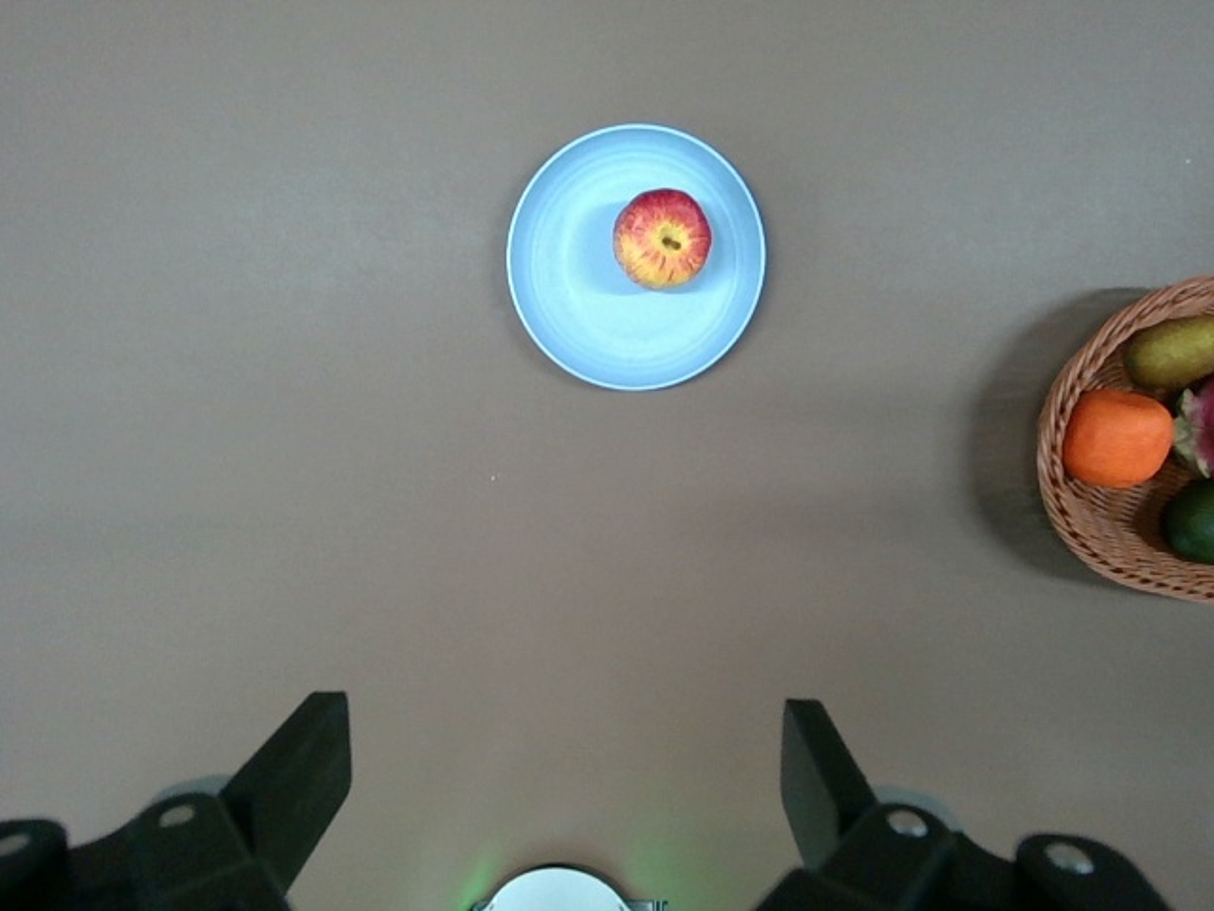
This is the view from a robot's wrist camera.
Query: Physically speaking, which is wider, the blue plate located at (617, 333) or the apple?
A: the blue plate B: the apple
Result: A
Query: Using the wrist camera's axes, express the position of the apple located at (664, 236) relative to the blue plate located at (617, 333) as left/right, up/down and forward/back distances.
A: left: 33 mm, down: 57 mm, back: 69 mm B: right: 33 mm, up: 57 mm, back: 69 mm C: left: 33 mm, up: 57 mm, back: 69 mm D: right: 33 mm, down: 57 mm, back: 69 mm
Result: B
